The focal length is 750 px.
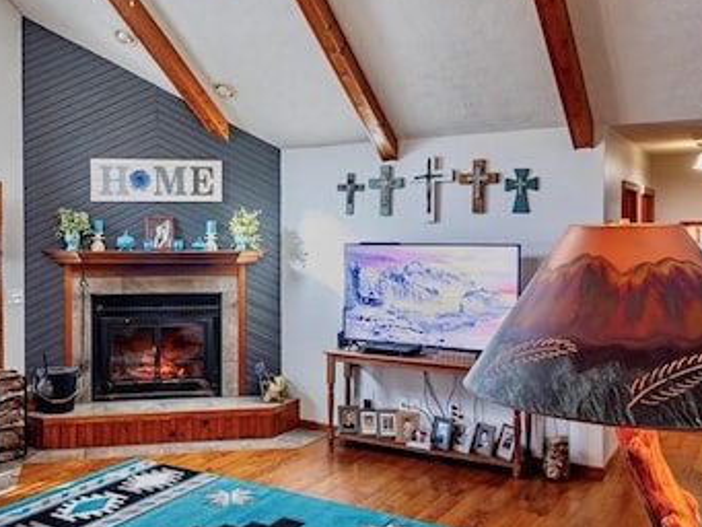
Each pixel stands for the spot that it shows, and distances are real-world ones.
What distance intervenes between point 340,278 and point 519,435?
6.38 feet

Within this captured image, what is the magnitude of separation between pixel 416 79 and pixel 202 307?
107 inches

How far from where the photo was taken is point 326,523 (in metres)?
4.50

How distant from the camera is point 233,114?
6.33 metres

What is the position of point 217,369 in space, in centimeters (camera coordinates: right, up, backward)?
(-120, -95, -663)

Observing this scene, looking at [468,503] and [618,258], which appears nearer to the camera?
[618,258]

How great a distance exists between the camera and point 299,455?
231 inches

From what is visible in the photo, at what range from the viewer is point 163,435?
5982 mm

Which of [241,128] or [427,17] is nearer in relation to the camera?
[427,17]

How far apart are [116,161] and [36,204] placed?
30.3 inches

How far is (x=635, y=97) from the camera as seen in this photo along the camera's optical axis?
5231 mm

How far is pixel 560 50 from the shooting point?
15.1ft

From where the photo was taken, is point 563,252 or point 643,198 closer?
point 563,252

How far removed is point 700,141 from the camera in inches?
271

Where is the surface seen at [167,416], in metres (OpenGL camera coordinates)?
(-1.49, -1.24, -5.98)

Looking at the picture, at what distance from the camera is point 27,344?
5.90 m

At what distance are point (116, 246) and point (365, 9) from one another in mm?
2932

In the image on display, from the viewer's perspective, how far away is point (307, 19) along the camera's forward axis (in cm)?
470

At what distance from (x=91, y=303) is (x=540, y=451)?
373cm

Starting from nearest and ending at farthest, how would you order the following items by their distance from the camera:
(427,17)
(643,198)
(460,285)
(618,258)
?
(618,258) < (427,17) < (460,285) < (643,198)

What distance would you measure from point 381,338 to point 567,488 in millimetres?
1651

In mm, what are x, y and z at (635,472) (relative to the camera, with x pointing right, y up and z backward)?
(501, -374, -1453)

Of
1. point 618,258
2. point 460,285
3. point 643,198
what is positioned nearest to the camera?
point 618,258
